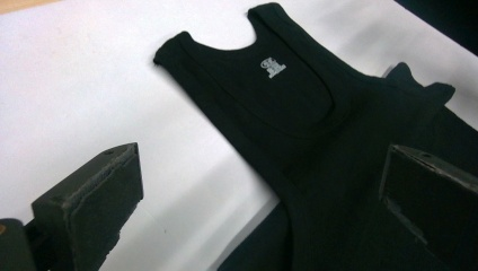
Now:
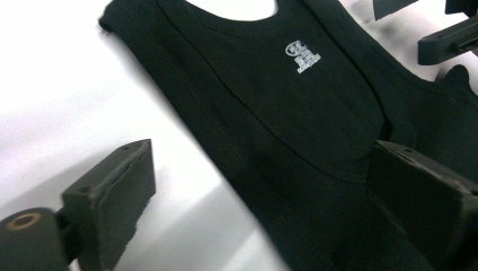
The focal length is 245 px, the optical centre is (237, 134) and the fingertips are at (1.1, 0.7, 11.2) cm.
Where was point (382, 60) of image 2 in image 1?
[334, 64]
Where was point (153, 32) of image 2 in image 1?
[181, 62]
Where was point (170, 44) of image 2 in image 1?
[190, 68]
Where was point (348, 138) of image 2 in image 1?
[303, 115]
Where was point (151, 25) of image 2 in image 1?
[179, 59]
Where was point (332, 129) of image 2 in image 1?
[291, 110]
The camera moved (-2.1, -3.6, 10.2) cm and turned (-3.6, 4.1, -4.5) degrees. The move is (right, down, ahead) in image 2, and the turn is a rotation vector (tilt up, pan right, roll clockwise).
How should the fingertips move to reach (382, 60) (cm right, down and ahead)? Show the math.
Same point in image 1: (334, 64)
Lens distortion: small
Without the rotation = (334, 64) rotated by (3.6, -4.1, 4.5) degrees = (322, 56)
Parallax in x = 322 - 382 = -60 px
Pixels from centre = 322 - 237 = 85 px
Depth = (focal length * move right - pixels from centre * move ahead) / parallax = (245 * (-2.1) - 85 * 10.2) / (-60) = (-514.5 - 867) / (-60) = -1381.5 / (-60) = 23.0 cm
Right of the camera: about 13.8 cm
Down from the camera: about -7.1 cm
Offset = (right, down, depth) - fingertips = (13.8, -7.1, 23.0) - (1.1, 0.7, 11.2) = (12.7, -7.8, 11.8) cm
Between the fingers? no
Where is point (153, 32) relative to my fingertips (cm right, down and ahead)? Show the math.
Same point in image 1: (181, 62)
Lens distortion: small, but there's too little parallax to triangulate reliably
Estimated depth: about 14.0 cm
Right of the camera = (x - centre x) * depth / focal length = (153 - 237) * 14.0 / 245 = -4.8 cm
Down from the camera = (y - centre y) * depth / focal length = (32 - 134) * 14.0 / 245 = -5.8 cm
Offset = (right, down, depth) - fingertips = (-4.8, -5.8, 14.0) - (1.1, 0.7, 11.2) = (-5.9, -6.5, 2.8) cm
Between the fingers? no
